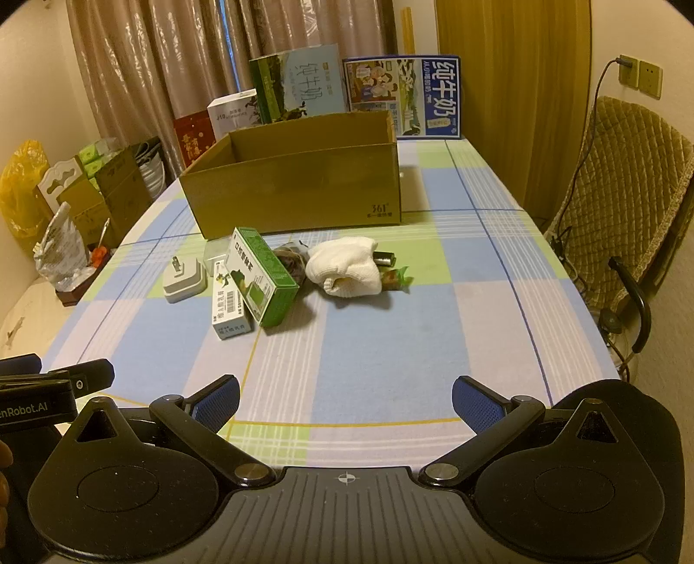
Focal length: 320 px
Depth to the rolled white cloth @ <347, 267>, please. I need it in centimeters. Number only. 34.1
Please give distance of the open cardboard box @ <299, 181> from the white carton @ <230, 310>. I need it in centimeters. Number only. 21.0
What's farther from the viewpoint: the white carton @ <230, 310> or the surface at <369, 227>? surface at <369, 227>
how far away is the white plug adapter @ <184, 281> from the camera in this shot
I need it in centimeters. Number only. 40.9
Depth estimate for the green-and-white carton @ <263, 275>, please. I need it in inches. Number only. 13.1
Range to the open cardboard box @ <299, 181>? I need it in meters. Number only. 0.438
